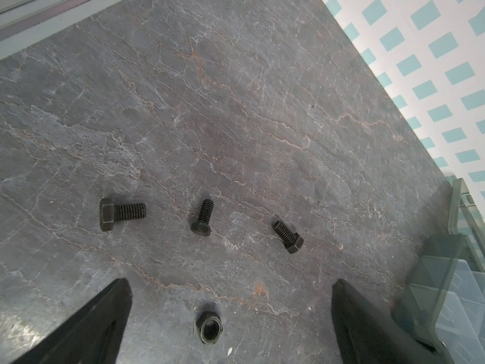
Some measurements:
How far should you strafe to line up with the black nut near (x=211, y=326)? The TCP must translate sideways to align with the black nut near (x=211, y=326), by 15 mm left.
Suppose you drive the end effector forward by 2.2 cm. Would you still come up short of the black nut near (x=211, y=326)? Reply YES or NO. YES.
